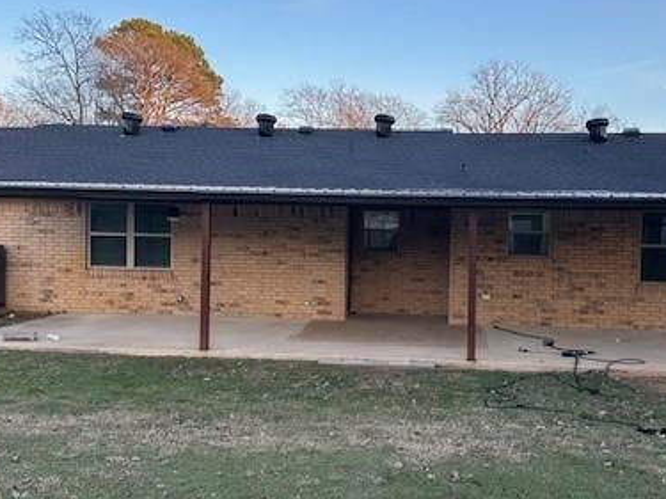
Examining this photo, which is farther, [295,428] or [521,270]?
[521,270]

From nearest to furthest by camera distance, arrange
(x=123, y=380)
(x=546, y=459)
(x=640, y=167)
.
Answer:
(x=546, y=459)
(x=123, y=380)
(x=640, y=167)

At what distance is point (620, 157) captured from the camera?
12.2 metres

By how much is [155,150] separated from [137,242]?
1815 mm

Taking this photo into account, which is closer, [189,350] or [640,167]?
[189,350]

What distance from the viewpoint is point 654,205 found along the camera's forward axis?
8540 mm

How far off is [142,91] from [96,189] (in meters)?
30.0

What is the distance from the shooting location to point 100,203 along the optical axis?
13.2 m

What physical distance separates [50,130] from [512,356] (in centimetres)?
1060

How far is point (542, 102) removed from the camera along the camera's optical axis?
37159 millimetres

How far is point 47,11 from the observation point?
40241 mm

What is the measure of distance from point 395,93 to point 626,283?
1132 inches

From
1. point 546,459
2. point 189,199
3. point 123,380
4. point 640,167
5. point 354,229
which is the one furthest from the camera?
point 354,229

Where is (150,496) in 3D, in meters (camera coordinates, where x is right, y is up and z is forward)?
(-1.06, -1.44, 4.35)

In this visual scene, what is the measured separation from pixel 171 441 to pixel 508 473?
2.48m

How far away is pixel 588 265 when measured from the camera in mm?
11714

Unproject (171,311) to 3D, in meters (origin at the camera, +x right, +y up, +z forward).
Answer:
(-2.76, -1.08, 12.96)

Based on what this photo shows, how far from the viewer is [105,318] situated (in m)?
12.4

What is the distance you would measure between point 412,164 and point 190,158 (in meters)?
3.83

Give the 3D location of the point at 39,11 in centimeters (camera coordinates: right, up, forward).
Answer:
(-1520, 1236, 4017)

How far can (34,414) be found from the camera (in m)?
6.37

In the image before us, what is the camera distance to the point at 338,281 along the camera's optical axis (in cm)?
1265

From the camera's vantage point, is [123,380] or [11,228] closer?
[123,380]
